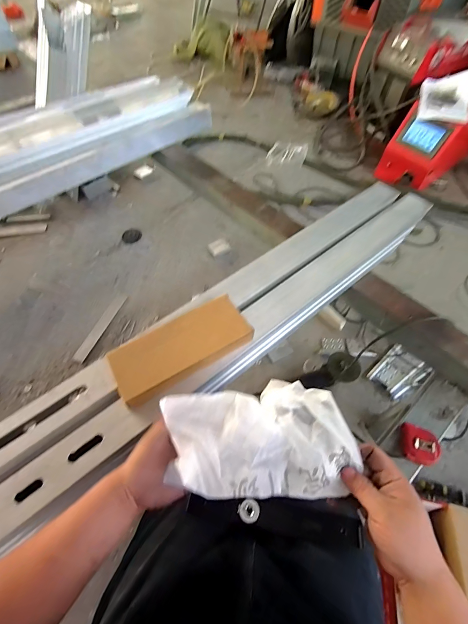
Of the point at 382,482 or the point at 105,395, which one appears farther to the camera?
the point at 105,395

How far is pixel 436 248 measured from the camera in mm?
1441

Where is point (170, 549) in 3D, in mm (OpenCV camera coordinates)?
(-86, 324, 408)

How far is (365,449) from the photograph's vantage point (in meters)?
0.368

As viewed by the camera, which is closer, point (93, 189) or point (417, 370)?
point (417, 370)

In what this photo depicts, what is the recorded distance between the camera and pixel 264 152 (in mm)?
1947

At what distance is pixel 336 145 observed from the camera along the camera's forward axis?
188.9 cm

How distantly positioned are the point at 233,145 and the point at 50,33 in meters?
1.031

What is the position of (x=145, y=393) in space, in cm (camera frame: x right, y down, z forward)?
(-14.6, 13.4, 49.3)

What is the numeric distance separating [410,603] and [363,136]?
2214 millimetres

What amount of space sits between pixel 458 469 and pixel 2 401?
1526mm

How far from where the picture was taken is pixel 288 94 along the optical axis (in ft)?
7.677

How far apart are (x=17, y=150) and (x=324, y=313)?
118.5 cm

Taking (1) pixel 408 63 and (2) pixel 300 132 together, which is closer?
(1) pixel 408 63

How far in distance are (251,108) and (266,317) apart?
2265 millimetres

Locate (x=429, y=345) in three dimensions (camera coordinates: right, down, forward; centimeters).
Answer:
(44.2, 7.6, 67.7)

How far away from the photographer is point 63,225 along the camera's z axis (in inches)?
61.11

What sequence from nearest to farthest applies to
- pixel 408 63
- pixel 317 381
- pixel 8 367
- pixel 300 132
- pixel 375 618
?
pixel 375 618 < pixel 317 381 < pixel 8 367 < pixel 408 63 < pixel 300 132

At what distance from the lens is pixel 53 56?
130.3cm

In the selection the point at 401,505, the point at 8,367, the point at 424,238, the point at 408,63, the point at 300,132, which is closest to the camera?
the point at 401,505

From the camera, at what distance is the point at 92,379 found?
529 mm

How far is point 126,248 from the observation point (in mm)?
1487

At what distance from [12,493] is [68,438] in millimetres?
95
